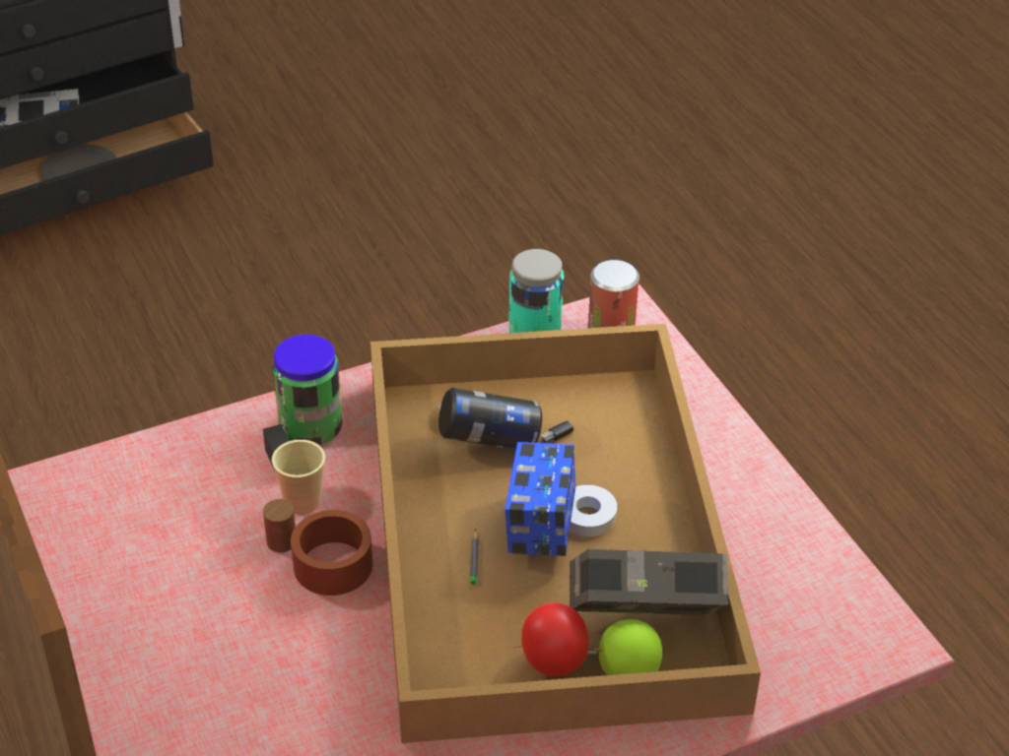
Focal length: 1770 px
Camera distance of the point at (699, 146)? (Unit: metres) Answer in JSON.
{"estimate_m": 4.26}
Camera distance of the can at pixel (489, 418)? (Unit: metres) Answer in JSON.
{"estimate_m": 2.25}
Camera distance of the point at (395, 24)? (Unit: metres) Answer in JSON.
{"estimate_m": 4.66}
